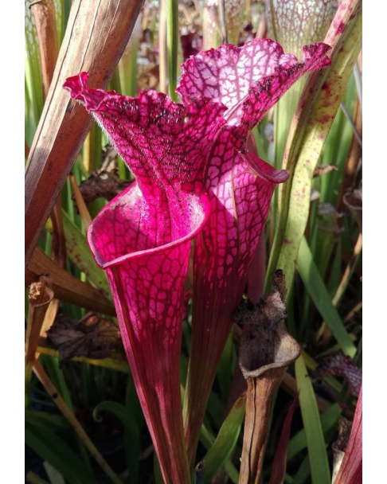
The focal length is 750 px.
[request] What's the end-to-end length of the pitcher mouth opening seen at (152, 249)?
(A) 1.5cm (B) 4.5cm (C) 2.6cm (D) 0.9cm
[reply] (B)
